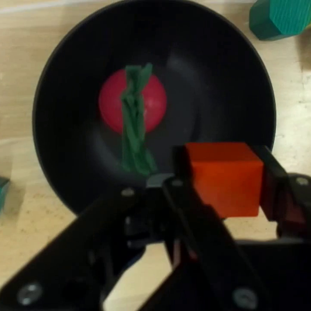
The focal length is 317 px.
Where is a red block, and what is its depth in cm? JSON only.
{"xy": [227, 186], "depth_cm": 14.8}
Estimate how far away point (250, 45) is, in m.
0.217
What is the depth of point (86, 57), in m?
0.228
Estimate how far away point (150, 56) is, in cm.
26.4
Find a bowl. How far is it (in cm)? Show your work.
Location: (65, 164)
Edge pixels: (32, 130), (257, 53)
Apparent size = sqrt((257 - 32)^2 + (130 - 53)^2) = 238 px
Physical size ≈ 15.9 cm
Distance = focal length * physical size / apparent size = 317 * 15.9 / 238 = 21.2 cm
